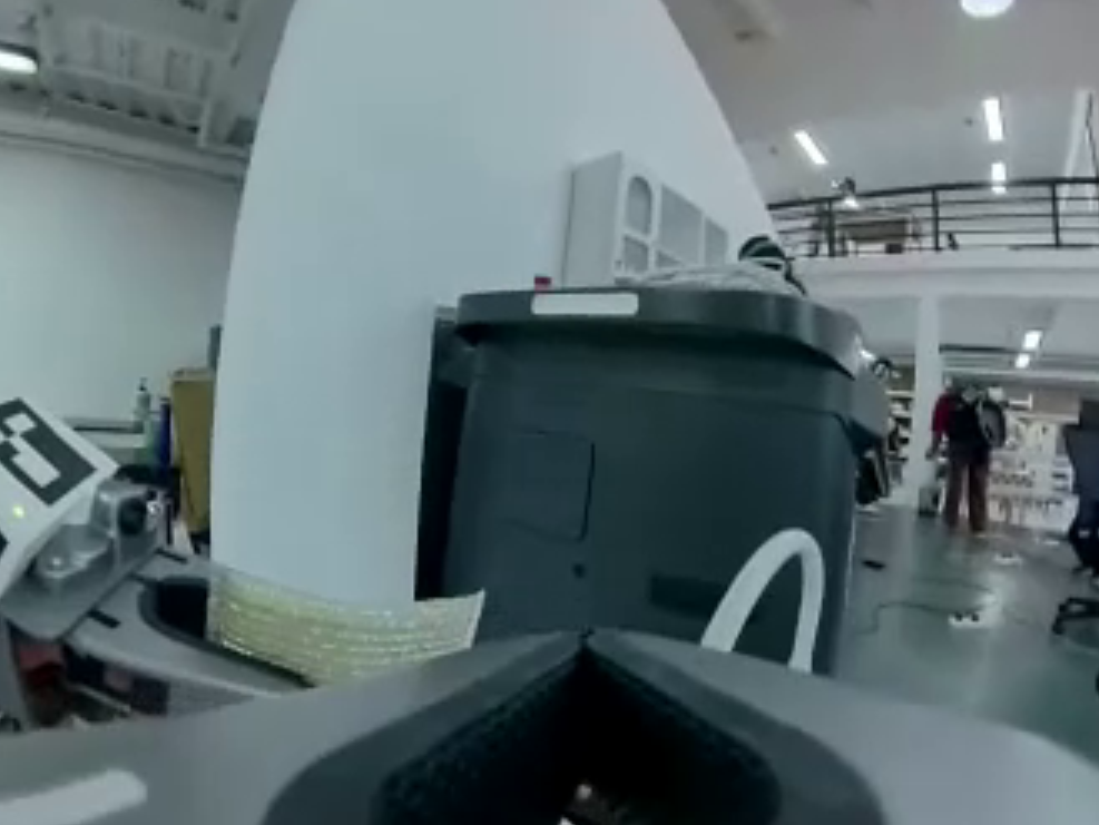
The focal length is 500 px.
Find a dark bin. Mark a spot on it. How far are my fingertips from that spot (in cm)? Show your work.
Where the fingertips would meet: at (560, 623), depth ~ 10.7 cm
Dark bin: at (643, 435), depth ~ 53.0 cm
Ahead = object depth - fingertip depth = 53.0 - 10.7 = 42.3 cm
Right of the fingertips ~ 6.1 cm
Down from the fingertips ~ -0.1 cm
Straight-line distance = sqrt(ahead**2 + right**2 + down**2) = sqrt(42.3**2 + 6.1**2 + (-0.1)**2) = 42.7 cm
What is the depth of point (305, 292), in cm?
53.3
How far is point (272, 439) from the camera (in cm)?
52.0
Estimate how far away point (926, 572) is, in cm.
257.8
